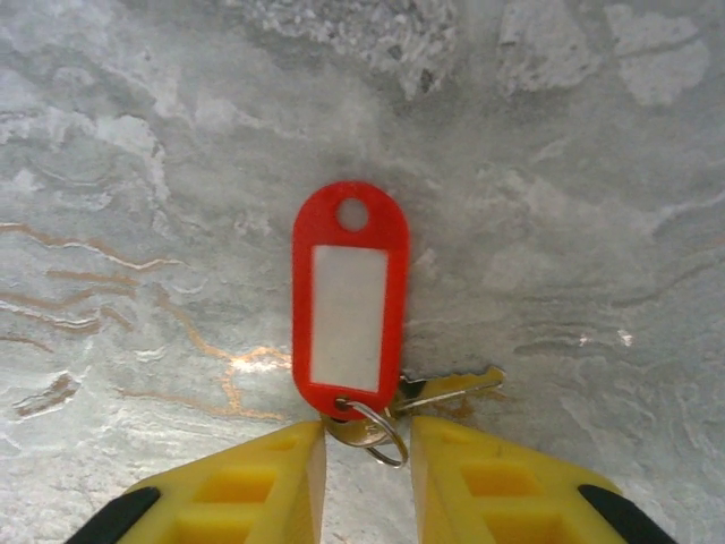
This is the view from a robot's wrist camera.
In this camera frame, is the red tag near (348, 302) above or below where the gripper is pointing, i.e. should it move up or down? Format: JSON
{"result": "up"}

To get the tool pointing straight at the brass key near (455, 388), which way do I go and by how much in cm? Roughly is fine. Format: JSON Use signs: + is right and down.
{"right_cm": 2, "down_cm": -1}

